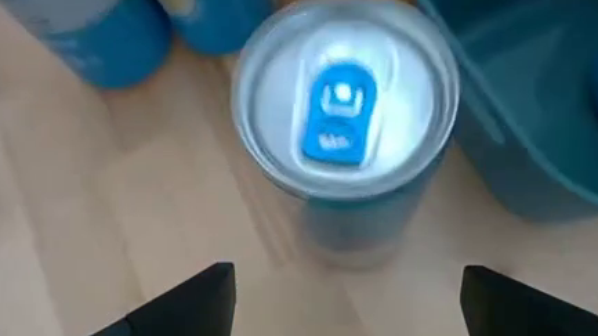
With 12 o'clock as straight ahead, which is closer to the direction of the blue tray @ <525, 13> for a viewer at the camera looking where it looks: 3 o'clock or 9 o'clock?
Answer: 3 o'clock.
If someone accidentally deleted half the image and the part of the blue tray @ <525, 13> survived, which half went, right or left?
Answer: Left.
